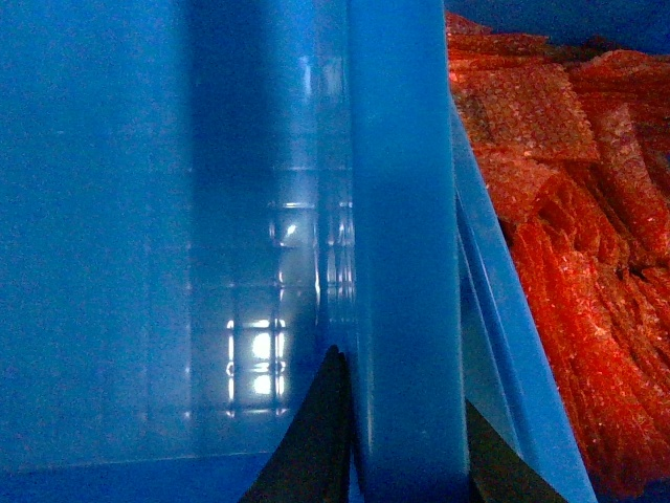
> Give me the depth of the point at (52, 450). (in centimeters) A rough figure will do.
The depth is 20cm.
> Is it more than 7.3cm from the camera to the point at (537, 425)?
Yes
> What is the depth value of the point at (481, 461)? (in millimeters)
65mm, roughly.
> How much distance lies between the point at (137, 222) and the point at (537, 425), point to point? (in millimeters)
My estimate is 210mm.
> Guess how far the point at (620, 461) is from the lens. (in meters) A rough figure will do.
Its depth is about 0.23m.
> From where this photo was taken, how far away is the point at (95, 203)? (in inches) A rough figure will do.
9in, roughly.
